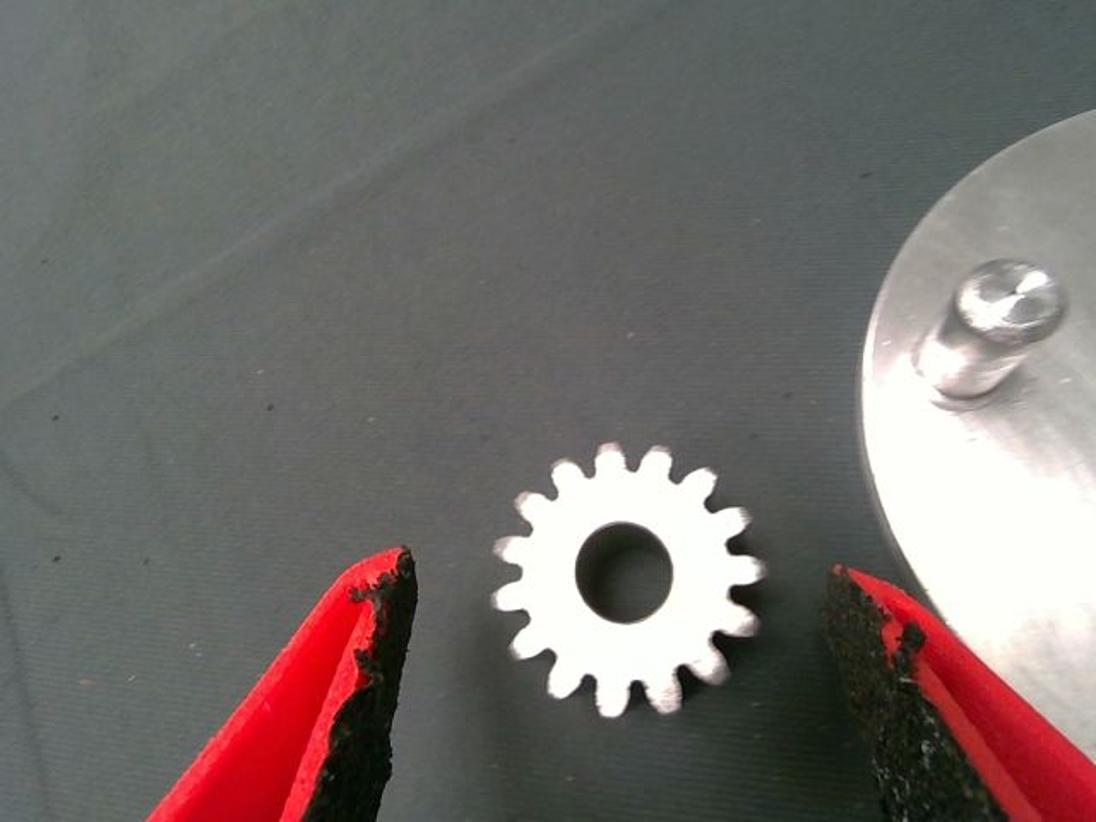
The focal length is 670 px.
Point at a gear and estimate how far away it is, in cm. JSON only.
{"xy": [622, 655], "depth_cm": 9.7}
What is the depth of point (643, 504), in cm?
10.4
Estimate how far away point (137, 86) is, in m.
0.199
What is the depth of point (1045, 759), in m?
0.064
